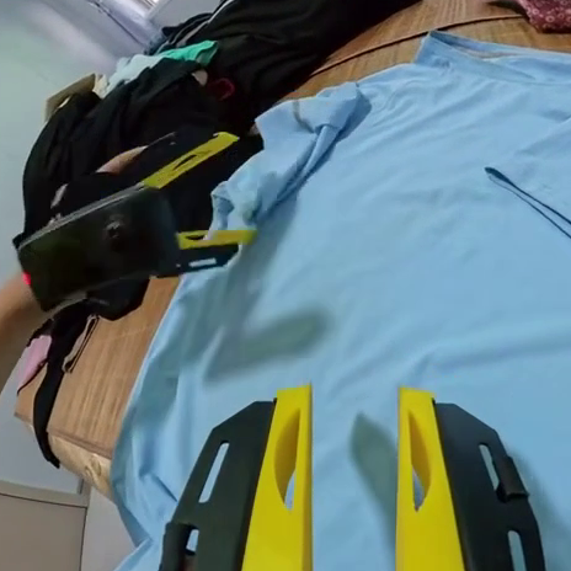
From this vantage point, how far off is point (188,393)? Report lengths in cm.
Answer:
33.3
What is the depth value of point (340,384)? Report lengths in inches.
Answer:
8.9
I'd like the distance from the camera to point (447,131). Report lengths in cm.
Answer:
31.8
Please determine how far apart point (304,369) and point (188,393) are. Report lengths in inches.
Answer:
5.7
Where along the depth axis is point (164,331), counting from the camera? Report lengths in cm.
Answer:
43.4
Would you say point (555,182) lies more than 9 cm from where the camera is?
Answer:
yes
